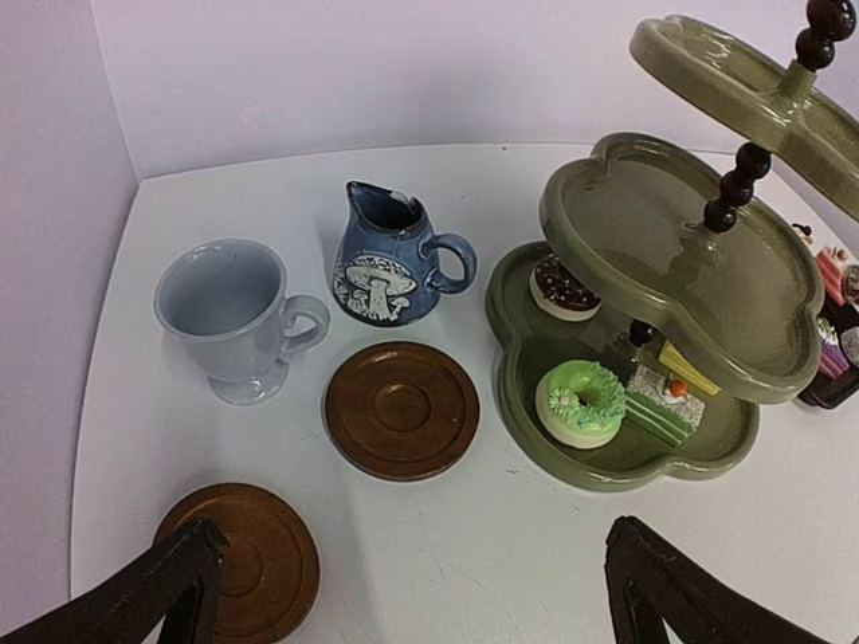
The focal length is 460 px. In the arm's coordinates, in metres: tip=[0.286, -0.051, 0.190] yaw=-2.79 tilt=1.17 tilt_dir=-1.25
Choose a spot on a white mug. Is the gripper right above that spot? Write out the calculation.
White mug: pixel (222, 302)
Where the gripper would land: (387, 612)
Error right in the image ≈ -0.128 m
Error up in the image ≈ 0.190 m
Image right, in the arm's axes = (cos(yaw), sin(yaw)) = (cos(-2.79), sin(-2.79)) = (-0.939, -0.344)
Image up, in the arm's axes = (-sin(yaw), cos(yaw)) = (0.344, -0.939)
Move = error right × image right + error up × image up = -0.128 × (-0.939, -0.344) + 0.190 × (0.344, -0.939) = (0.186, -0.134) m
New position = tip + move = (0.286, -0.051) + (0.186, -0.134) = (0.472, -0.185) m
Distance to move = √(0.186² + (-0.134)²) = 0.229 m
Lined up (within 0.02 m)? 0.229 ≥ 0.02, so no
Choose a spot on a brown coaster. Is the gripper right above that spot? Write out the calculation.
Brown coaster: pixel (400, 403)
Where the gripper would land: (387, 612)
Error right in the image ≈ 0.005 m
Error up in the image ≈ 0.146 m
Image right, in the arm's axes = (cos(yaw), sin(yaw)) = (cos(-2.79), sin(-2.79)) = (-0.939, -0.344)
Image up, in the arm's axes = (-sin(yaw), cos(yaw)) = (0.344, -0.939)
Move = error right × image right + error up × image up = 0.005 × (-0.939, -0.344) + 0.146 × (0.344, -0.939) = (0.046, -0.139) m
New position = tip + move = (0.286, -0.051) + (0.046, -0.139) = (0.332, -0.190) m
Distance to move = √(0.046² + (-0.139)²) = 0.146 m
Lined up (within 0.02 m)? 0.146 ≥ 0.02, so no
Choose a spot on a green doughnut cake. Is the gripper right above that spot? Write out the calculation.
Green doughnut cake: pixel (580, 395)
Where the gripper would land: (387, 612)
Error right in the image ≈ 0.138 m
Error up in the image ≈ 0.149 m
Image right, in the arm's axes = (cos(yaw), sin(yaw)) = (cos(-2.79), sin(-2.79)) = (-0.939, -0.344)
Image up, in the arm's axes = (-sin(yaw), cos(yaw)) = (0.344, -0.939)
Move = error right × image right + error up × image up = 0.138 × (-0.939, -0.344) + 0.149 × (0.344, -0.939) = (-0.078, -0.187) m
New position = tip + move = (0.286, -0.051) + (-0.078, -0.187) = (0.208, -0.238) m
Distance to move = √((-0.078)² + (-0.187)²) = 0.203 m
Lined up (within 0.02 m)? 0.203 ≥ 0.02, so no
